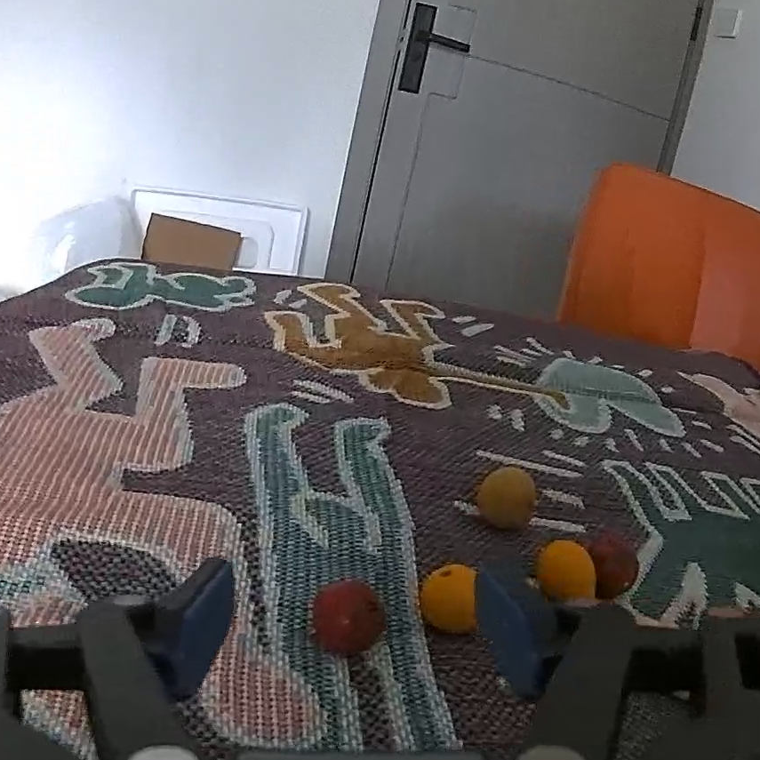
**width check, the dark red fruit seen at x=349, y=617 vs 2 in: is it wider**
No.

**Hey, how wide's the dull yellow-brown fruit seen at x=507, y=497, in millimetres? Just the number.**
27

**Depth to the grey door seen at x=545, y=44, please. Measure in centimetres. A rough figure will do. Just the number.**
147

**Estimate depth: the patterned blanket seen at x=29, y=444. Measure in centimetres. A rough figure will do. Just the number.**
26

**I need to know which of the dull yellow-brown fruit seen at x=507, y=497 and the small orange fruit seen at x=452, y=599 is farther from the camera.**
dull yellow-brown fruit

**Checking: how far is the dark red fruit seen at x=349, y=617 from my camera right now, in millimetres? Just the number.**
200

